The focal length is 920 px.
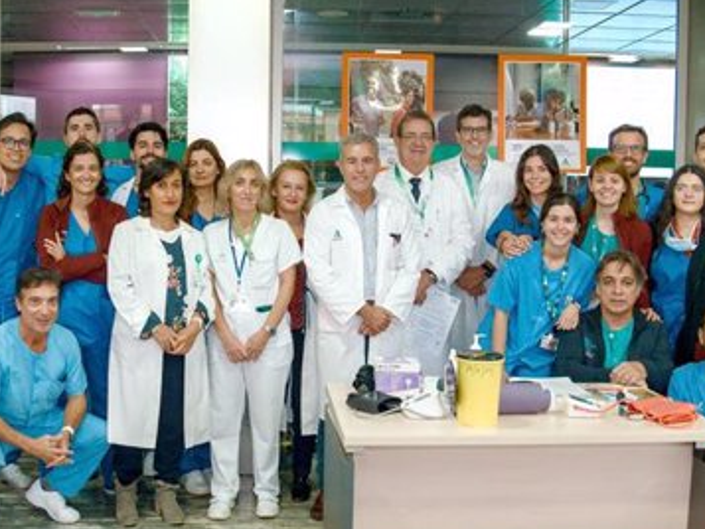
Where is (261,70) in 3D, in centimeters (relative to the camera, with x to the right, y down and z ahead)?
(-57, -120, 567)

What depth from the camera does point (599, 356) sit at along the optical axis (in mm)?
3548

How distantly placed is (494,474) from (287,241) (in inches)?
57.6

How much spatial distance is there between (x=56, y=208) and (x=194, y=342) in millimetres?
872

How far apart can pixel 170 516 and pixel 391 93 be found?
365 centimetres

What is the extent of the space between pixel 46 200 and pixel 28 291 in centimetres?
89

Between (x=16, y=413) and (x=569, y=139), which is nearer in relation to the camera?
(x=16, y=413)

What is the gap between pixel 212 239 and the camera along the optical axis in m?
3.85

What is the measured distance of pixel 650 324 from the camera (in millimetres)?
3584

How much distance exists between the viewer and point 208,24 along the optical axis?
5.65 m

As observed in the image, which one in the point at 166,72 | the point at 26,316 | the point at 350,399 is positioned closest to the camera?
the point at 350,399

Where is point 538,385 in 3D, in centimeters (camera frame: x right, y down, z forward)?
(58, 38, 293)

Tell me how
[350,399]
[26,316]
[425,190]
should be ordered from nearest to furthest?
[350,399] < [26,316] < [425,190]

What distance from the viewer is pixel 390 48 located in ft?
21.2

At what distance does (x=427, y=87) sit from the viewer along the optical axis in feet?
21.3

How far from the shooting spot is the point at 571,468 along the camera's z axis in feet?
9.30

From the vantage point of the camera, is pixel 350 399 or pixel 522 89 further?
pixel 522 89

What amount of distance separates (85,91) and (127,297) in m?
3.35

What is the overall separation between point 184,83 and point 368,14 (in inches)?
54.1

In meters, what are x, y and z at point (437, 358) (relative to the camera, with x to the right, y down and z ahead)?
(0.39, 0.43, 4.27)

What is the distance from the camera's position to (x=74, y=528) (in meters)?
3.67

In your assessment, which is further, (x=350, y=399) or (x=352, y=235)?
(x=352, y=235)

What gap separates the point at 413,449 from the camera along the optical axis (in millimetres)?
2752
